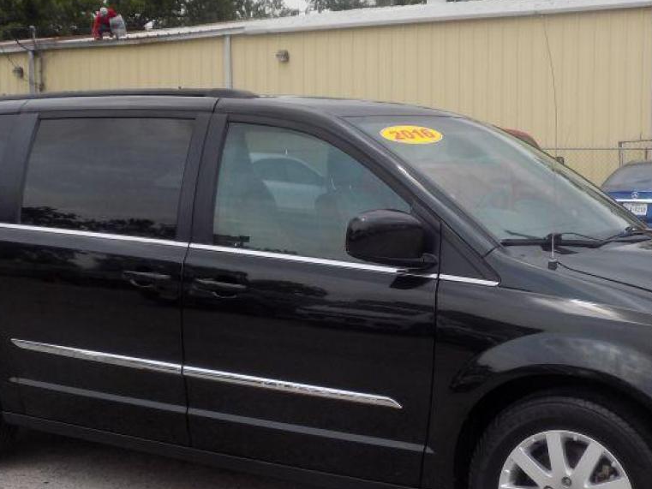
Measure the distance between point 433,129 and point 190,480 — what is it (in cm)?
200

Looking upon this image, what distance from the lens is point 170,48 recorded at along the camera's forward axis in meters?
23.7

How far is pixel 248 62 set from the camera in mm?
22791

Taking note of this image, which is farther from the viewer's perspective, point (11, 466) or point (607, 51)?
point (607, 51)

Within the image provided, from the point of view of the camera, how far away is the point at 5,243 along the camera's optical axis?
511 cm

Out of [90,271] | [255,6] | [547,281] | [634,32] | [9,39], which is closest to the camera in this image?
[547,281]

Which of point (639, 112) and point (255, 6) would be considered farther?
point (255, 6)

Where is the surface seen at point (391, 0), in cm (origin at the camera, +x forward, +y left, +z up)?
(6130, -357, 1334)

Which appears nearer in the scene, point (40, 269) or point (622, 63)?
point (40, 269)

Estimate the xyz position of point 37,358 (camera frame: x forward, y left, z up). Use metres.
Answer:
(5.02, 1.31, -0.52)

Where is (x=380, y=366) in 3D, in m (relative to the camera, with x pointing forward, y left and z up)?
(4.05, -0.20, -0.45)

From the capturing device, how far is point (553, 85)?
63.9 feet

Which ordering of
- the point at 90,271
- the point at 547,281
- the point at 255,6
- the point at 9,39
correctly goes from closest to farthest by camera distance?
the point at 547,281, the point at 90,271, the point at 9,39, the point at 255,6

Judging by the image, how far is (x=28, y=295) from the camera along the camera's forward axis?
501 cm

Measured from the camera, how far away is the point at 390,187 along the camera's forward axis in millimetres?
4200

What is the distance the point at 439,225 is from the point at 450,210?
76 millimetres

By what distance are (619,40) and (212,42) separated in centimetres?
866

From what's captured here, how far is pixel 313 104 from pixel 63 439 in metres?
2.51

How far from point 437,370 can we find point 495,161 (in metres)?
1.22

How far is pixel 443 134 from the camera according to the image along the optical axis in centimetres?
473

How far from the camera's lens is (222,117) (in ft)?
15.2

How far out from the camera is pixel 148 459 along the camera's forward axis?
219 inches

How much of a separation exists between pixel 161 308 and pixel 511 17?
53.0 feet
